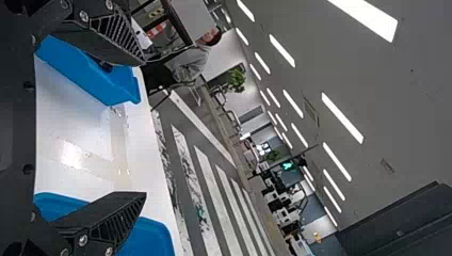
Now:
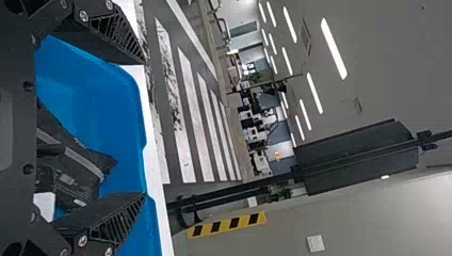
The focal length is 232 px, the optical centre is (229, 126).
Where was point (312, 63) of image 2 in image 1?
[325, 133]
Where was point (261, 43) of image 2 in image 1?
[270, 123]
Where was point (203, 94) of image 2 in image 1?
[224, 185]
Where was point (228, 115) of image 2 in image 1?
[254, 201]
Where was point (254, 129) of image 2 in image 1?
[284, 210]
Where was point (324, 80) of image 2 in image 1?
[342, 146]
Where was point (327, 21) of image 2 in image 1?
[327, 95]
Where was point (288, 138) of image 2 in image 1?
[322, 212]
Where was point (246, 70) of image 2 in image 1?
[262, 151]
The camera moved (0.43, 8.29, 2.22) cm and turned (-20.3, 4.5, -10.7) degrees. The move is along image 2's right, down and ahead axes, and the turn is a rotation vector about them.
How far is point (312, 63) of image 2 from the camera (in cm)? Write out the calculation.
In image 1: (325, 133)
Lens distortion: small
With the camera's turn undone = (325, 133) rotated by (20.3, -4.5, 10.7) degrees = (312, 66)
Shift in y = 66 - 63 = 3 px, too small to triangulate
Estimated depth ~ 596.5 cm
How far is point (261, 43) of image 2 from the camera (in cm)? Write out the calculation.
In image 1: (270, 123)
Lens distortion: small
With the camera's turn undone = (270, 123) rotated by (20.3, -4.5, 10.7) degrees = (261, 44)
Shift in y = 44 - 43 = 1 px, too small to triangulate
Estimated depth ~ 781.1 cm
